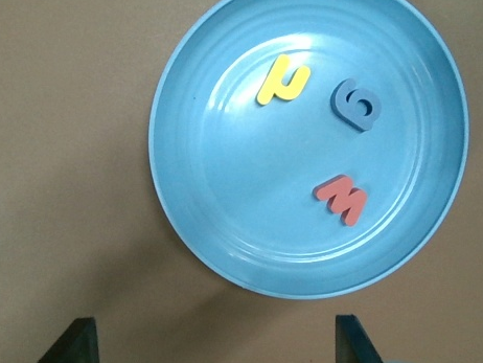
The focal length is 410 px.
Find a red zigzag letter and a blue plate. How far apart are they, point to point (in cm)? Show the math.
Red zigzag letter: at (347, 199), depth ≈ 26.6 cm
Blue plate: at (239, 164), depth ≈ 25.9 cm
Gap across the image ≈ 7.4 cm
Depth gap = 26.6 - 25.9 = 0.7 cm
Distance = sqrt(gap across the image^2 + depth gap^2) = sqrt(7.4^2 + 0.7^2) = 7.4 cm
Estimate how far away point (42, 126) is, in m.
0.246
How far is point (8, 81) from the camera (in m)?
0.240
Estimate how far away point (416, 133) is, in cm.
26.6
